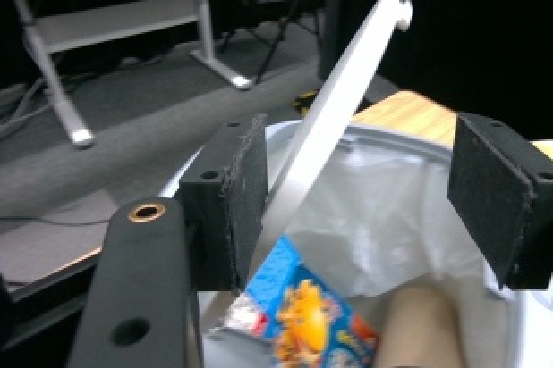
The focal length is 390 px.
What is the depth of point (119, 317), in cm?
5.1
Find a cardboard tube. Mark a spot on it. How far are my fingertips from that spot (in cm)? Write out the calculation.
Where the fingertips would meet: pixel (369, 160), depth ≈ 11.2 cm
Cardboard tube: pixel (419, 342), depth ≈ 27.7 cm
Forward = object depth - fingertip depth = 27.7 - 11.2 = 16.5 cm
Right of the fingertips ≈ 5.1 cm
Down from the fingertips ≈ 13.3 cm
Total distance = sqrt(forward^2 + right^2 + down^2) = sqrt(16.5^2 + 5.1^2 + 13.3^2) = 21.8 cm
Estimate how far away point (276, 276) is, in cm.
25.4
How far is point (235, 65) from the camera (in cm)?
225.3
